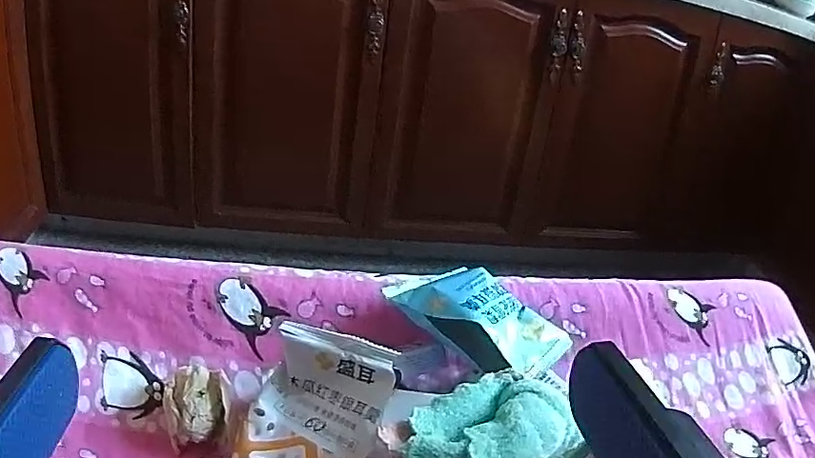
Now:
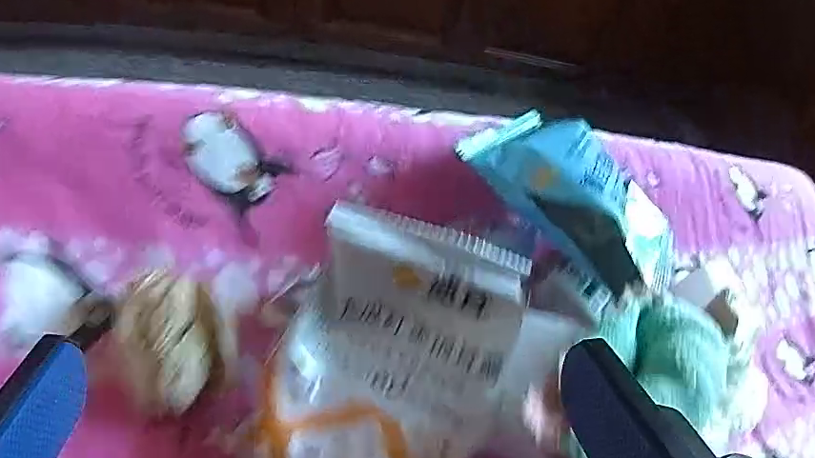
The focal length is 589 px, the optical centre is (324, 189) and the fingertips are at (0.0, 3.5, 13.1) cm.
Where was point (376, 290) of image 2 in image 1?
[310, 371]
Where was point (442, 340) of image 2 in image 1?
[347, 400]
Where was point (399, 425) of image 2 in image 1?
[317, 449]
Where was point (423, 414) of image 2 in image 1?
[332, 443]
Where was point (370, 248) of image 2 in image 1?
[302, 344]
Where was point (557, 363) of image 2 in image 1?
[412, 413]
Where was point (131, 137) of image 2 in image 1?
[186, 292]
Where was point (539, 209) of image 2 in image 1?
[434, 325]
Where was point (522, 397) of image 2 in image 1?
[385, 430]
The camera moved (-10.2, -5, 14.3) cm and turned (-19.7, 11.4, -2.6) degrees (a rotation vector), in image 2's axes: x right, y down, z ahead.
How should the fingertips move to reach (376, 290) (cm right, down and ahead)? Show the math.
In image 1: (310, 371)
Lens distortion: small
With the camera's turn undone = (310, 371) rotated by (19.7, -11.4, 2.6) degrees = (189, 161)
Disparity in x = 189 − 376 = -187 px
Pixels from centre = 189 − 324 = -135 px
Depth = (focal length × move right − pixels from centre × move ahead) / disparity = (589 × (-10.2) − (-135) × 14.3) / (-187) = (-6007.8 − (-1930.5)) / (-187) = -4077.3 / (-187) = 21.8 cm
Right of the camera = (x − centre x) × depth / focal length = (376 − 324) × 21.8 / 589 = 1.9 cm
Down from the camera = (y − centre y) × depth / focal length = (290 − 189) × 21.8 / 589 = 3.7 cm
Offset = (right, down, depth) − fingertips = (1.9, 3.7, 21.8) − (0.0, 3.5, 13.1) = (1.9, 0.2, 8.7) cm
Would closing now pinch that exact spot? no
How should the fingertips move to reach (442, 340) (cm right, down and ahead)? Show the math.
In image 1: (347, 400)
Lens distortion: small
With the camera's turn undone = (347, 400) rotated by (19.7, -11.4, 2.6) degrees = (225, 188)
Disparity in x = 225 − 442 = -217 px
Pixels from centre = 225 − 324 = -99 px
Depth = (focal length × move right − pixels from centre × move ahead) / disparity = (589 × (-10.2) − (-99) × 14.3) / (-217) = (-6007.8 − (-1415.7)) / (-217) = -4592.1 / (-217) = 21.2 cm
Right of the camera ≈ 4.4 cm
Down from the camera ≈ 5.6 cm
Offset = (right, down, depth) − fingertips = (4.4, 5.6, 21.2) − (0.0, 3.5, 13.1) = (4.4, 2.1, 8.1) cm
Would closing now pinch that exact spot? no
